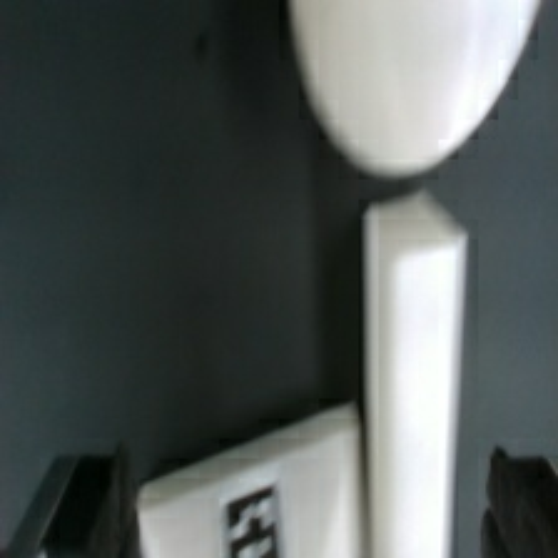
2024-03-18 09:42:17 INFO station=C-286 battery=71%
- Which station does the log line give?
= The log line gives station C-286.
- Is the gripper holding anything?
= No, nothing appears to be held between the gripper's dark fingers.
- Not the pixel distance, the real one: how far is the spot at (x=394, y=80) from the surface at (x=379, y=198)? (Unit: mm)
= 52
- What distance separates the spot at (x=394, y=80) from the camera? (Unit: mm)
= 93
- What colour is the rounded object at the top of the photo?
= The rounded object at the top is white.
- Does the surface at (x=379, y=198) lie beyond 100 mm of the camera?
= Yes.
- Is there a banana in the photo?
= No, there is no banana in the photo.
